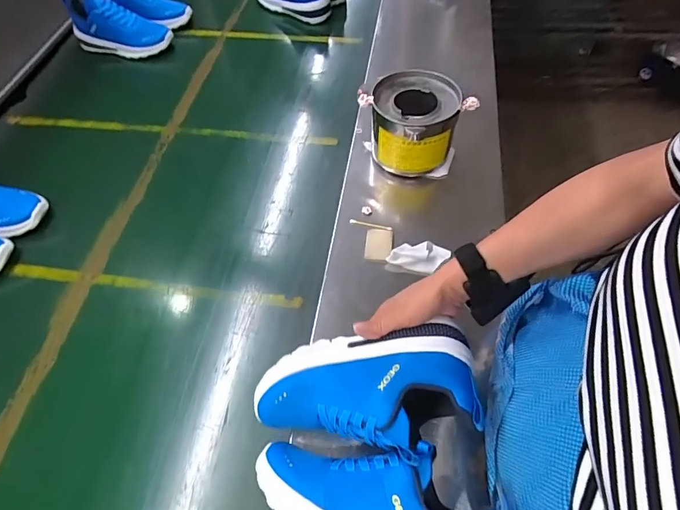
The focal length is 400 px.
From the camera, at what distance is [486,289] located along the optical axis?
41.7cm

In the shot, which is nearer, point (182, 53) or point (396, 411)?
point (396, 411)

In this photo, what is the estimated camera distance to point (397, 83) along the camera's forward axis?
2.193 ft

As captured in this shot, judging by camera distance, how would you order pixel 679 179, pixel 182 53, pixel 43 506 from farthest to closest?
pixel 182 53, pixel 43 506, pixel 679 179

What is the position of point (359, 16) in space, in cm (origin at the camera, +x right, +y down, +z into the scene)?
(5.4, -67.2, 113.8)

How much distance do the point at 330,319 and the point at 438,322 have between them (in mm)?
169

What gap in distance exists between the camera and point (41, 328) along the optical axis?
62.4cm

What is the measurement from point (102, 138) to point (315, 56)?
0.53 m

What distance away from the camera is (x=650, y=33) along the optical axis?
5.048ft

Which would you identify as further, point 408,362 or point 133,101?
point 133,101

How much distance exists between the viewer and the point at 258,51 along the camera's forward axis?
3.316 feet

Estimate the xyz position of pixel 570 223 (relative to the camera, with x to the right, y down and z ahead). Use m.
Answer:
(0.205, -0.028, 0.356)

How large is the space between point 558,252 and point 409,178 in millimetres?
353

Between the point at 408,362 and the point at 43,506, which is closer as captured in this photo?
the point at 408,362

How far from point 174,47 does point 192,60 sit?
1.94 inches

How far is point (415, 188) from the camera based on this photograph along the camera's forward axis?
2.260 ft

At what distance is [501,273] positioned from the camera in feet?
1.30

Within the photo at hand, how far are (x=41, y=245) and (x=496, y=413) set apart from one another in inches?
28.97

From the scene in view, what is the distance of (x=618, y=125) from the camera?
1581 millimetres

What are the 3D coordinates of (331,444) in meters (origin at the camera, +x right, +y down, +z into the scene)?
(-0.010, 0.226, 0.480)

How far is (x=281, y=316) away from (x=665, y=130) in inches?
69.44

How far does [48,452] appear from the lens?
517 mm

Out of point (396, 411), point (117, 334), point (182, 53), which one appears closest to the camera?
point (396, 411)
